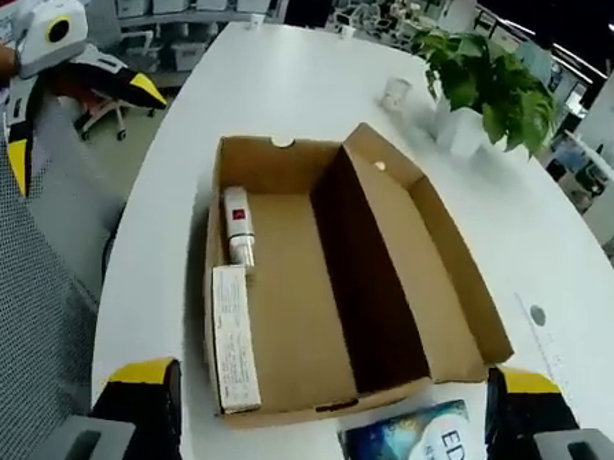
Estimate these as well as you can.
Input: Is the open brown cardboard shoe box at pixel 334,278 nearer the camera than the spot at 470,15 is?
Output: yes
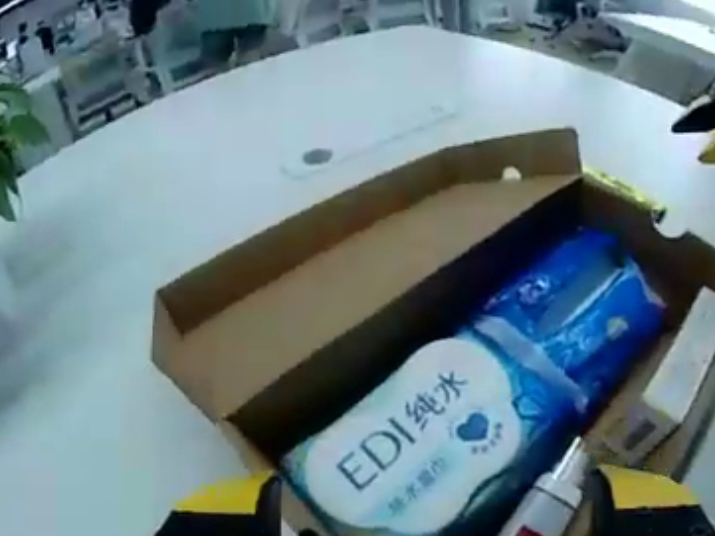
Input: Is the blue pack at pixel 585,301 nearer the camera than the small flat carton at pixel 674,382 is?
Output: no
